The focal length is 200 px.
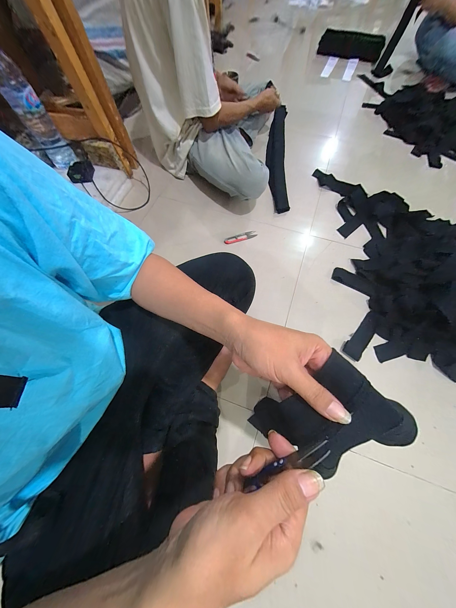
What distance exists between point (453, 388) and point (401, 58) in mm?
1860

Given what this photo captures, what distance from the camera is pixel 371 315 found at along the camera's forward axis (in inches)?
22.79

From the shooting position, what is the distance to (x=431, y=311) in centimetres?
51.3

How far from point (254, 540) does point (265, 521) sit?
0.01 meters

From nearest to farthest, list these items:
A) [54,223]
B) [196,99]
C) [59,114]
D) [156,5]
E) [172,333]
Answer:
[54,223] < [172,333] < [156,5] < [196,99] < [59,114]

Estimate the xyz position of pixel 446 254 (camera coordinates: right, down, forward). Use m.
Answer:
(0.633, -0.142, 0.575)

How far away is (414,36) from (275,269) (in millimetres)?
1630

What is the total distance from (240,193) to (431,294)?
2.025ft

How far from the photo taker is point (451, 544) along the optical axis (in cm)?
39.6

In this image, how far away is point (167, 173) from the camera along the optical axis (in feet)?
2.69

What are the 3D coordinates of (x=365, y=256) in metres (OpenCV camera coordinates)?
(0.457, -0.156, 0.656)

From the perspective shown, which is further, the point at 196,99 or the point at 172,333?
the point at 196,99

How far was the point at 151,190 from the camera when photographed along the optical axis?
799 millimetres

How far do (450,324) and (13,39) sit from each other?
63.60 inches

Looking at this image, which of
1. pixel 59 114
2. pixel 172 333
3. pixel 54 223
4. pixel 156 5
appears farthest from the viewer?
pixel 59 114

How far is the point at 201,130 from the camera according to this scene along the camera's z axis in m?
0.69

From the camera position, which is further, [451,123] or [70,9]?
[451,123]

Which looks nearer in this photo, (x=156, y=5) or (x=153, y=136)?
(x=156, y=5)

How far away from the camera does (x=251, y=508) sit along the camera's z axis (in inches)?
5.80

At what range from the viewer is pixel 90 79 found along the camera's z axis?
55.2cm

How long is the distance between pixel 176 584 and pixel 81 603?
0.445 feet

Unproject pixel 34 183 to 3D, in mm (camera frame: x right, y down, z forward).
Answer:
(-178, -111, 182)

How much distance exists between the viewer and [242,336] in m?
0.22
